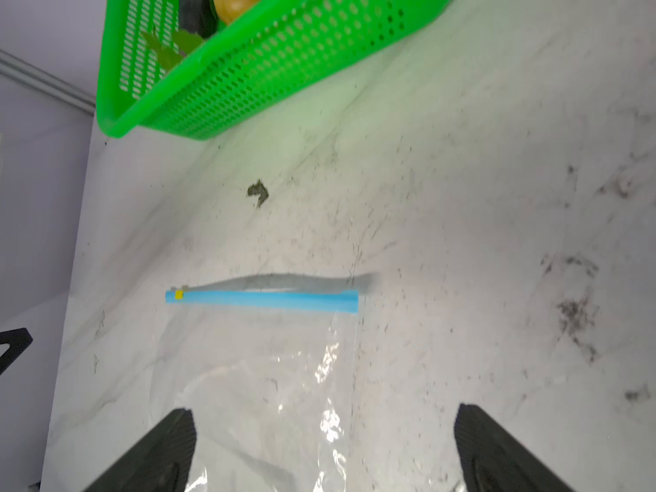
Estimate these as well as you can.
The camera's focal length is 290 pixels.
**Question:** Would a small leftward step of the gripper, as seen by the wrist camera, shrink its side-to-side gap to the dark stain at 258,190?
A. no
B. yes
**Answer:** B. yes

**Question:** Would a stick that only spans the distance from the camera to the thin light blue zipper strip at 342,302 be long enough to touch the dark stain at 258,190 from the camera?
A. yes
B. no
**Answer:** B. no

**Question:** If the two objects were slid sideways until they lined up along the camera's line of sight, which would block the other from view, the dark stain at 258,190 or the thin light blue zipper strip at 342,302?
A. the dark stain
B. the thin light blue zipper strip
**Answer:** B. the thin light blue zipper strip

